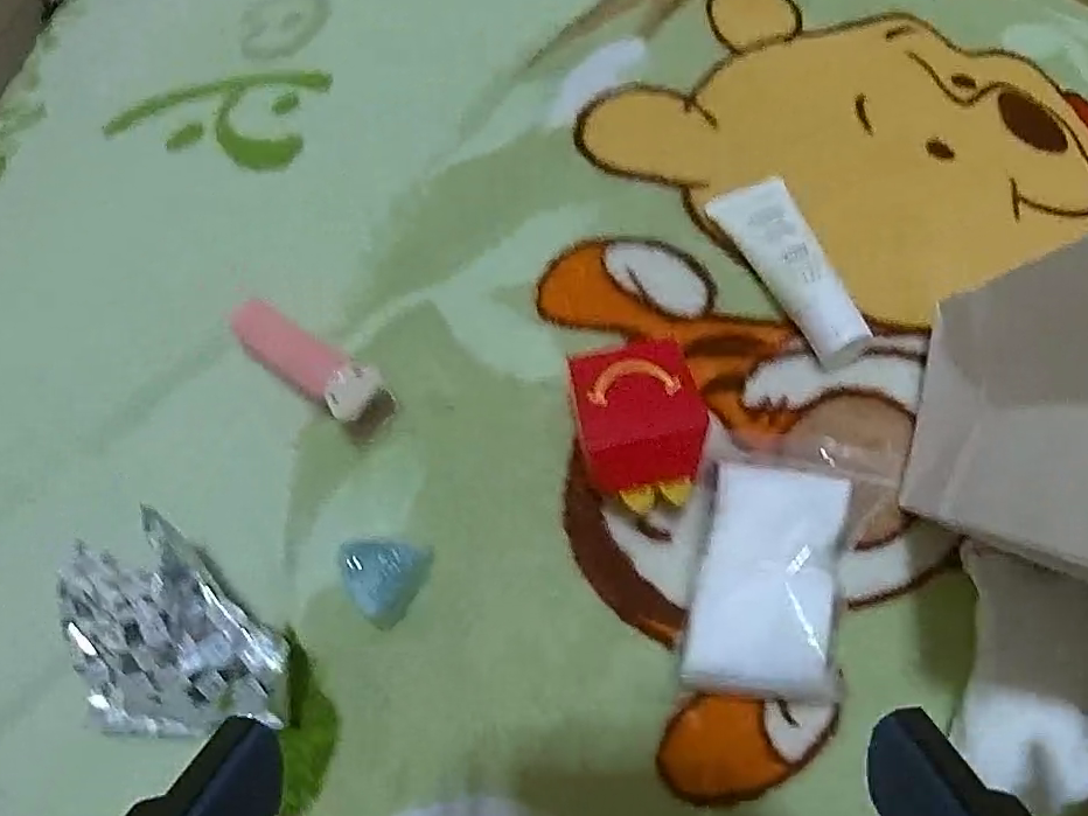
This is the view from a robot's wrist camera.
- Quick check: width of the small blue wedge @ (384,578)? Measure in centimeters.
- ~3.6 cm
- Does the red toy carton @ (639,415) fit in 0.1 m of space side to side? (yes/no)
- Yes
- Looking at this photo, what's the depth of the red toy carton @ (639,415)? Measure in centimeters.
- ~28.6 cm
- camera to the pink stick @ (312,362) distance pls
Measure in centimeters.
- ~31.7 cm
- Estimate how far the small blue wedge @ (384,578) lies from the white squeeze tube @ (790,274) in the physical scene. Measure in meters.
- ~0.229 m
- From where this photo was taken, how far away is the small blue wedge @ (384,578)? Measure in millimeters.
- ~296 mm
